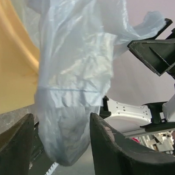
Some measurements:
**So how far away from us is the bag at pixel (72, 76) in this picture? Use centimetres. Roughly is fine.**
The depth is 15 centimetres.

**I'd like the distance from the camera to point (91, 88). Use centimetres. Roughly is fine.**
Its depth is about 15 centimetres.

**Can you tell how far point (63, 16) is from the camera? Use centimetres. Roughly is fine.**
That's 15 centimetres.

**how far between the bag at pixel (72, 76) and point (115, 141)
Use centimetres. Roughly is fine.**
~7 centimetres

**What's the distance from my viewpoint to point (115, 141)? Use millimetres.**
That's 90 millimetres.

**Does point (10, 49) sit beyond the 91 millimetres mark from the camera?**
Yes

